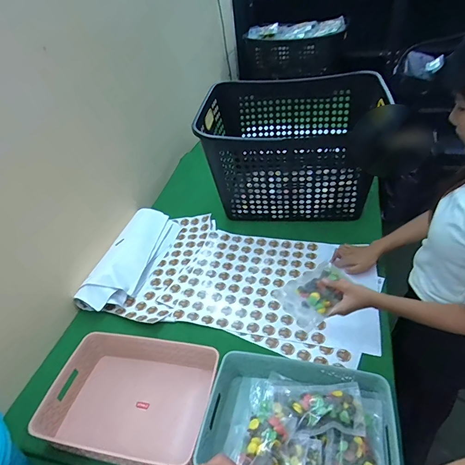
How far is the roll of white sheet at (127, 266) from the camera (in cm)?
105.7
